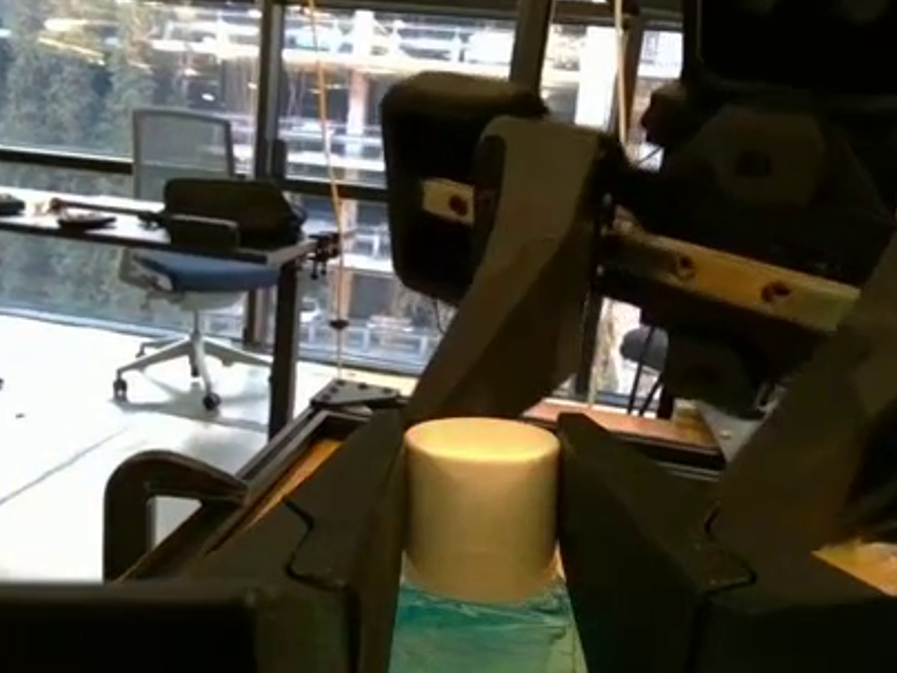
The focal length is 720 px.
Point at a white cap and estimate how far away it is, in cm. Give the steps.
Pixel: (482, 463)
Edge pixels: (481, 418), (481, 600)
Size in the image = 600 - 418 = 182 px
Real size ≈ 2.5 cm
Depth = focal length · real size / size in the image = 720 · 2.5 / 182 = 9.9 cm
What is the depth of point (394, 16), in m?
3.110
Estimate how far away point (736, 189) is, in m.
0.156
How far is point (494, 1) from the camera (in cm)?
304.3
